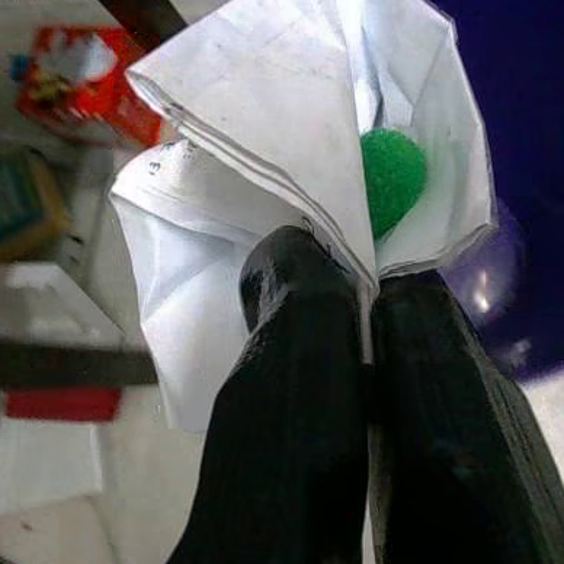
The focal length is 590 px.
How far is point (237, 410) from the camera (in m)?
0.06
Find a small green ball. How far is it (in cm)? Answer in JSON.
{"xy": [394, 162], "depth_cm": 10.2}
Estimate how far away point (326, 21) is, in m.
0.10
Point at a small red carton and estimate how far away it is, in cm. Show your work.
Location: (77, 93)
Edge pixels: (87, 142), (91, 26)
Apparent size = sqrt((91 - 87)**2 + (142 - 26)**2) = 116 px
Physical size ~ 14.0 cm
Depth = focal length * physical size / apparent size = 590 * 14.0 / 116 = 71.2 cm
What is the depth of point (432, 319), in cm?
7.0
